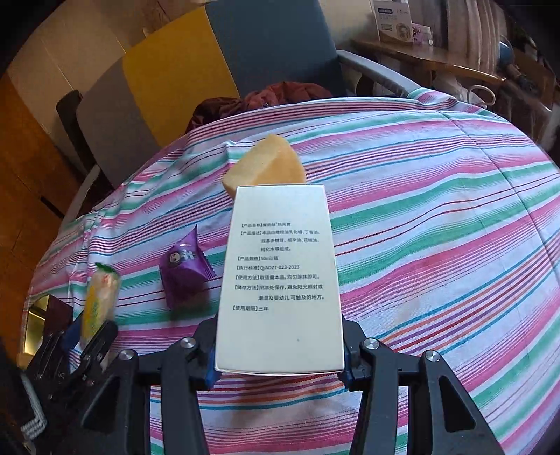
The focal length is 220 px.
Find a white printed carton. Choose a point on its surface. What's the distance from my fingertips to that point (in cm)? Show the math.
Where the fingertips would meet: at (280, 304), depth ~ 12.9 cm
White printed carton: at (280, 280), depth ~ 8.9 cm
Forward = object depth - fingertip depth = 8.9 - 12.9 = -4.0 cm
Right of the fingertips ~ 0.0 cm
Down from the fingertips ~ -2.2 cm
Straight-line distance = sqrt(forward**2 + right**2 + down**2) = sqrt((-4.0)**2 + 0.0**2 + (-2.2)**2) = 4.6 cm
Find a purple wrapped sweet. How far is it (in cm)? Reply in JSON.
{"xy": [186, 270], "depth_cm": 15.5}
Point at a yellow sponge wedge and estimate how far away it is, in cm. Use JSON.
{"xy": [266, 166], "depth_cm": 15.1}
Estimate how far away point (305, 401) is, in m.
0.111
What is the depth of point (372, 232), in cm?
15.9
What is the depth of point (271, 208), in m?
0.110
